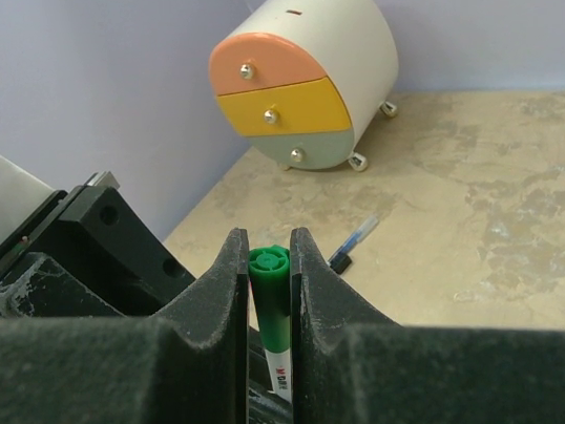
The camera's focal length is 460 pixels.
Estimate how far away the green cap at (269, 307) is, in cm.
12.7
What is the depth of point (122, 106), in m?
0.781
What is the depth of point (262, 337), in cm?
10.1
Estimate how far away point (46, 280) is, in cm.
14.8
